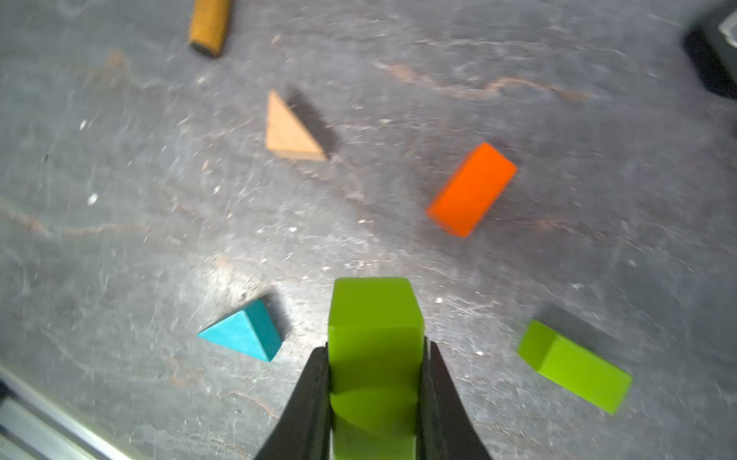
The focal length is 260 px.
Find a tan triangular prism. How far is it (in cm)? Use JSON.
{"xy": [291, 133], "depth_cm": 19.0}
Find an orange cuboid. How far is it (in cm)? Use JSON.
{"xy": [472, 189], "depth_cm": 19.2}
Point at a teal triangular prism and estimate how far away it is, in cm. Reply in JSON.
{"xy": [243, 334], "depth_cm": 18.9}
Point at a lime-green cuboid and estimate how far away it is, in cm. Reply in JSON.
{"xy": [374, 314], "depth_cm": 7.9}
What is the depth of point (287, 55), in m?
0.220
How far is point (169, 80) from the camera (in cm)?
22.2
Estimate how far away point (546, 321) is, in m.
0.216
